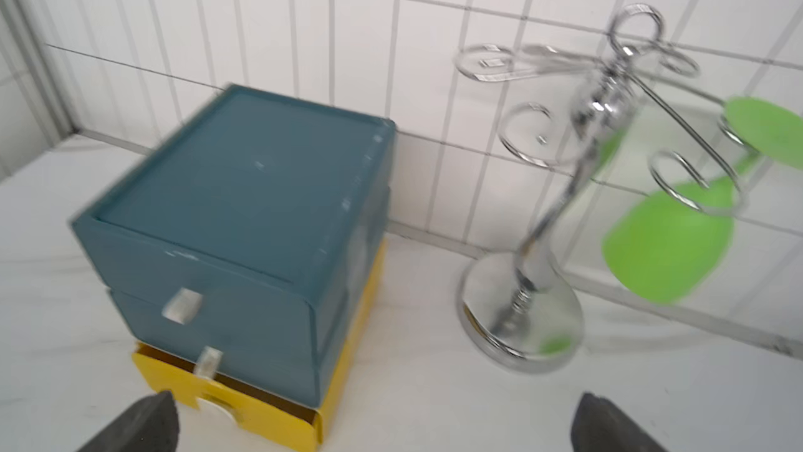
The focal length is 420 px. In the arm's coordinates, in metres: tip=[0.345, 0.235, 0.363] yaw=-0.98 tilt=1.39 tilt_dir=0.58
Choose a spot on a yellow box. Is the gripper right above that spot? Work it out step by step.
Yellow box: at (297, 426)
Where the gripper would land: below the picture
Error right in the picture ≈ -0.058 m
Error up in the picture ≈ 0.128 m
Picture right, in the arm's axes = (cos(yaw), sin(yaw)) = (cos(-0.98), sin(-0.98)) = (0.557, -0.830)
Picture up, in the arm's axes = (-sin(yaw), cos(yaw)) = (0.830, 0.557)
Move = error right · picture right + error up · picture up = -0.058 · (0.557, -0.830) + 0.128 · (0.830, 0.557) = (0.074, 0.119) m
Goal = tip + move = (0.345, 0.235) + (0.074, 0.119) = (0.419, 0.354) m
Length of the move = √(0.074² + 0.119²) = 0.140 m
Lined up (within 0.02 m)? 0.140 ≥ 0.02, so no
